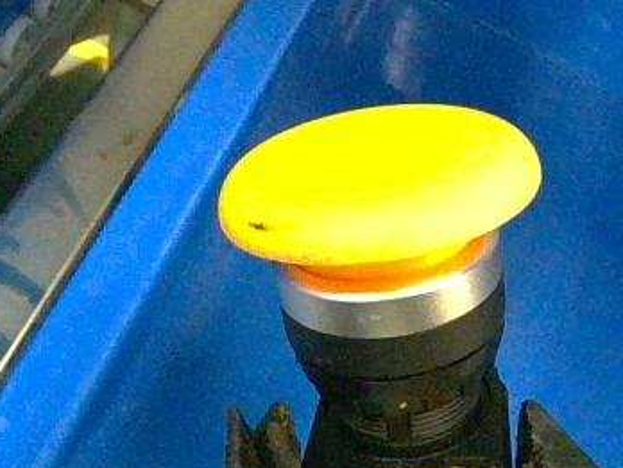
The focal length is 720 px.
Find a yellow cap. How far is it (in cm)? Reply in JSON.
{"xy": [389, 187], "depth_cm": 7.7}
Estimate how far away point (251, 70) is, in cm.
19.1
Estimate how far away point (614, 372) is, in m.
0.395
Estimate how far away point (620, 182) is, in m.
0.464
